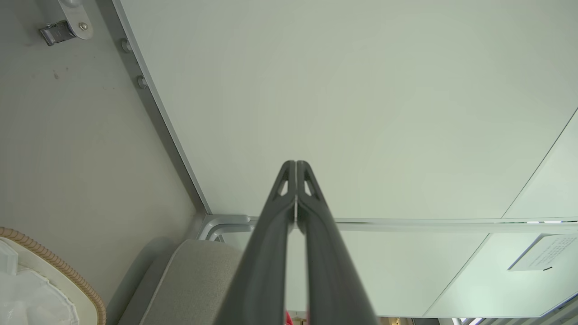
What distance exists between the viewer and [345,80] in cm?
52.6

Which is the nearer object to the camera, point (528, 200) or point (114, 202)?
point (114, 202)

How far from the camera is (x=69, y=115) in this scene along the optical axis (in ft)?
1.439

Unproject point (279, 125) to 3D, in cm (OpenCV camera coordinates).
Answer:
(-2.7, -8.6, 62.2)

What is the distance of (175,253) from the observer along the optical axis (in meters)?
0.647

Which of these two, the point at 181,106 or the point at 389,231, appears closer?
the point at 181,106

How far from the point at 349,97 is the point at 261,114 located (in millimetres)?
238

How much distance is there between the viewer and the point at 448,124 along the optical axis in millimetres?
555

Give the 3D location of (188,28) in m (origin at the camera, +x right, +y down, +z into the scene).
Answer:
(-0.232, -0.292, 0.496)

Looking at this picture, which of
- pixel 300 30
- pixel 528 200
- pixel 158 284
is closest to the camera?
pixel 300 30

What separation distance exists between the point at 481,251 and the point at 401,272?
315 millimetres

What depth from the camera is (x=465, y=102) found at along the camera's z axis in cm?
51.7

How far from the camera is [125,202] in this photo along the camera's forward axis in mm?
579

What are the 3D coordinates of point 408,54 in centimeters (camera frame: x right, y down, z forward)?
(26.1, -22.1, 47.4)

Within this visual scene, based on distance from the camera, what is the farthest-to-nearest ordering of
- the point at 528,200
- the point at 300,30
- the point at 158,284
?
the point at 528,200, the point at 158,284, the point at 300,30

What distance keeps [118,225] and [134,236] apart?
0.068 m

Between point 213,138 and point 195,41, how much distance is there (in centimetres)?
27.1

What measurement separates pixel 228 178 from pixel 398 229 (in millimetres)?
637

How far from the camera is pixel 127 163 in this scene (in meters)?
0.586

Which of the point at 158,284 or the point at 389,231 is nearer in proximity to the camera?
the point at 158,284

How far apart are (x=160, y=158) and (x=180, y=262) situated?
33.3cm

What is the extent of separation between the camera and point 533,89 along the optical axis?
0.475 meters

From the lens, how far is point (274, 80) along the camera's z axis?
1.802 feet
